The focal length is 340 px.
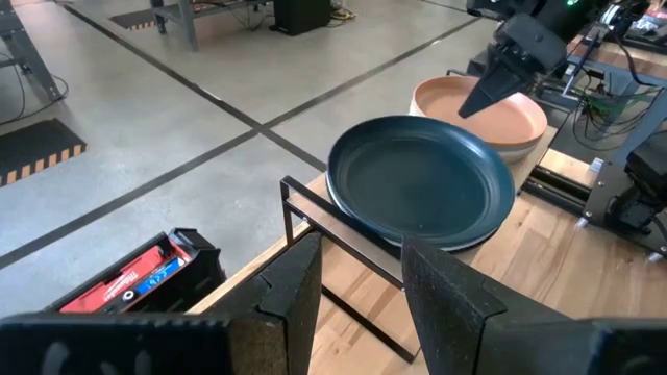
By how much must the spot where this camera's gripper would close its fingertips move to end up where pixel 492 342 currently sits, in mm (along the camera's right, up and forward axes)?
(17, -7, -52)

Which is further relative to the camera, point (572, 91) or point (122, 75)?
point (122, 75)

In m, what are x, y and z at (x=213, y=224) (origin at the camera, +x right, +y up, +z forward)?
(-0.601, -0.169, 1.652)

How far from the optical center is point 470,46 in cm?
362.4

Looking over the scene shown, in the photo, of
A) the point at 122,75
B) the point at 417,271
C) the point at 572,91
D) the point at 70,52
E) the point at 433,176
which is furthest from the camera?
the point at 70,52

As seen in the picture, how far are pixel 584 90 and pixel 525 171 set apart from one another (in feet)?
8.021

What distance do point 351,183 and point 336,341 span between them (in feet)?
0.660

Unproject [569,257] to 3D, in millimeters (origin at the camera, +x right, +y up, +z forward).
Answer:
(372, -108, 532)

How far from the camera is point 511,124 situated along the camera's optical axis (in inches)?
19.27

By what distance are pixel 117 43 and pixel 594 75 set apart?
13.113 ft

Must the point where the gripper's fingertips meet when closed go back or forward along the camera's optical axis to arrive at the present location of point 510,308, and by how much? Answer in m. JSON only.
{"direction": "back", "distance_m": 0.048}

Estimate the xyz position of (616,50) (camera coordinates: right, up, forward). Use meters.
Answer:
(1.062, 0.528, 1.263)

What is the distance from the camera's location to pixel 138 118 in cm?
230.0

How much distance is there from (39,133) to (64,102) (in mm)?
417

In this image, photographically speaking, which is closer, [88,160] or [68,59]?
[88,160]

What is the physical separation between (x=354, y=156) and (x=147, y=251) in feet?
2.900

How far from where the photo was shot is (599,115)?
7.601 ft

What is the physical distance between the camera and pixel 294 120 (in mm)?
2384

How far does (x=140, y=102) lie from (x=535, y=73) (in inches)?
107.40

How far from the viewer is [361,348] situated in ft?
1.354

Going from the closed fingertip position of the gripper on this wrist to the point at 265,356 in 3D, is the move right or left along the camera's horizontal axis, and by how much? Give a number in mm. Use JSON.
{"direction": "left", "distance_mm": 20}

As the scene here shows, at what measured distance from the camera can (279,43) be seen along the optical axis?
3.380m

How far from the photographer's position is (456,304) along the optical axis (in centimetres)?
6.9

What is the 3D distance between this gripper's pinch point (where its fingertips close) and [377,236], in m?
0.220

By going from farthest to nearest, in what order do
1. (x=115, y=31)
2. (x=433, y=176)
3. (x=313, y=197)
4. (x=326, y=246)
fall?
(x=115, y=31) > (x=326, y=246) > (x=433, y=176) > (x=313, y=197)

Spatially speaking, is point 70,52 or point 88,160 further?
point 70,52

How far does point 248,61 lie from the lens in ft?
10.004
